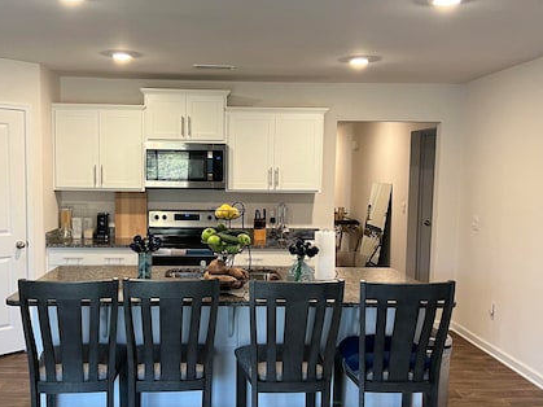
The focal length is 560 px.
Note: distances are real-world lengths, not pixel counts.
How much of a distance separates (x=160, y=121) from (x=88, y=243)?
4.04 ft

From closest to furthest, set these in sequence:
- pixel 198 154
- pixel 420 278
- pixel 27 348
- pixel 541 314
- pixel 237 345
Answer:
1. pixel 27 348
2. pixel 237 345
3. pixel 541 314
4. pixel 198 154
5. pixel 420 278

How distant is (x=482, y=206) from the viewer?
16.6 ft

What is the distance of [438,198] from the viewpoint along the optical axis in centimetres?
557

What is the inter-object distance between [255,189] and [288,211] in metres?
0.51

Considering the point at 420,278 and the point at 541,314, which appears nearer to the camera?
the point at 541,314

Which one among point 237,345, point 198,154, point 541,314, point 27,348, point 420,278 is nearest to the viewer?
point 27,348

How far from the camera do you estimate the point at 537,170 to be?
428 cm

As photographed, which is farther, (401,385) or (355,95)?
(355,95)

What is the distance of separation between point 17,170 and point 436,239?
3.86m

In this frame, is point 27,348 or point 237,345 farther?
point 237,345

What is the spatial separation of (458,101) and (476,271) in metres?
1.62

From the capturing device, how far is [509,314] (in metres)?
4.56

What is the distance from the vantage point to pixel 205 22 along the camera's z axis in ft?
10.8

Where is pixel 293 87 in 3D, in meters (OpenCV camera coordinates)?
(0.20, -1.09, 5.41)

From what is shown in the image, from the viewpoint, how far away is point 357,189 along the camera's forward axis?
867 cm

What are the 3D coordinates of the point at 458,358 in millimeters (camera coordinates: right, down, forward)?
(1514, 1267, 4714)

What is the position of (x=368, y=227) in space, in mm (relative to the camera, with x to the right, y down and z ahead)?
(1283, 325, 7669)

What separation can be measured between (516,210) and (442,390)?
1794mm

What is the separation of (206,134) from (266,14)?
6.40 feet

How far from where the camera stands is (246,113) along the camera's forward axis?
5.04 metres

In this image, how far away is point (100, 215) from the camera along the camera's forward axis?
200 inches

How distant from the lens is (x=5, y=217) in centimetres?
432
